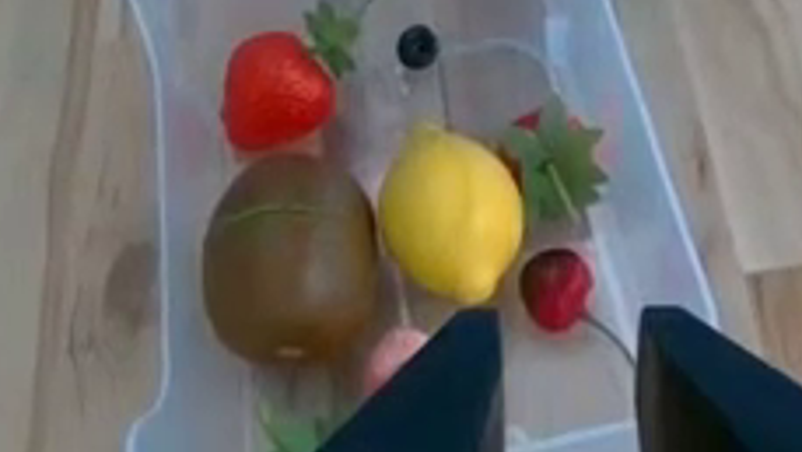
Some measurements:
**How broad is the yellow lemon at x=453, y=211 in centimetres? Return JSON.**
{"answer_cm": 4.6}

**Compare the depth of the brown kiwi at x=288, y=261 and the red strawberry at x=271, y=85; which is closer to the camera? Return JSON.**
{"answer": "brown kiwi"}

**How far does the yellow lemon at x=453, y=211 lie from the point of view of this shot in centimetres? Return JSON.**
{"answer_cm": 32.8}

